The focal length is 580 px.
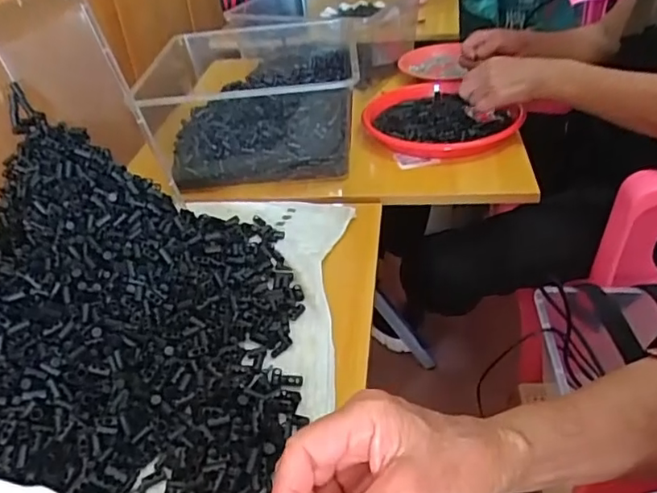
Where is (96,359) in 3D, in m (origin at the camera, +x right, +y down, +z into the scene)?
(-0.206, 0.100, 0.509)

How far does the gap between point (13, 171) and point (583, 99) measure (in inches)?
27.05

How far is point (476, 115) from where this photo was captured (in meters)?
0.88

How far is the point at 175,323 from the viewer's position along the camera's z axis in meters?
0.55

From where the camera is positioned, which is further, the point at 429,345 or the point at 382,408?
the point at 429,345

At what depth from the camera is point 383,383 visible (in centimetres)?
113.3

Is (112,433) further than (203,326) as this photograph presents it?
No

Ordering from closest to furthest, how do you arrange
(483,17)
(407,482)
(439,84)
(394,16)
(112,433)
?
(407,482) → (112,433) → (439,84) → (394,16) → (483,17)

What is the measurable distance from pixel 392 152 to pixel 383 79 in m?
0.28

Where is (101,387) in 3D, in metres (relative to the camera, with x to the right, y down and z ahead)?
(-0.196, 0.121, 0.496)

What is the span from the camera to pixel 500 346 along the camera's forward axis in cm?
109.3

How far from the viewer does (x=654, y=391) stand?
0.38 meters

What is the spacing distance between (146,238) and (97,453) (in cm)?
22.9

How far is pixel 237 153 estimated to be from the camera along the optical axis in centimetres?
77.9

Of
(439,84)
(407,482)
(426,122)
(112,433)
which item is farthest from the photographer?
(439,84)

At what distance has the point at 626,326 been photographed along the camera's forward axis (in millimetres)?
765

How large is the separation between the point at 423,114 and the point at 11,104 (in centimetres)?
57.2

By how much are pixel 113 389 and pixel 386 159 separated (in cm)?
50.2

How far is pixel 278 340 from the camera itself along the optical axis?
54.2 cm

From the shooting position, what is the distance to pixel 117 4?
1.45 metres

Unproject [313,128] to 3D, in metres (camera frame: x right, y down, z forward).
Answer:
(-0.020, -0.157, 0.765)

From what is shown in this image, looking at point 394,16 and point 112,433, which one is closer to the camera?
point 112,433

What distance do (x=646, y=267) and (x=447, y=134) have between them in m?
0.34
